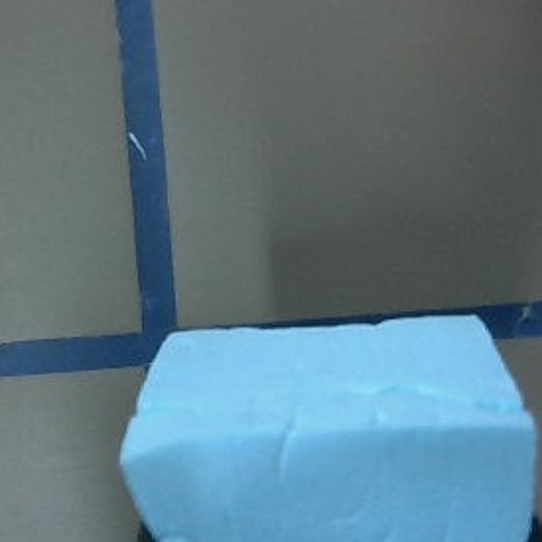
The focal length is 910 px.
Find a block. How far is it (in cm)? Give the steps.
Location: (334, 474)
Edge pixels: (135, 501), (531, 501)
Span in the image = 531 − 135 = 396 px
Real span ≈ 5.6 cm
Depth = focal length × real span ÷ span in the image = 910 × 5.6 ÷ 396 = 12.9 cm
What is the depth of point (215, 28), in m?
0.24
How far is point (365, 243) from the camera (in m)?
0.25
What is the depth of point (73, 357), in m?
0.25
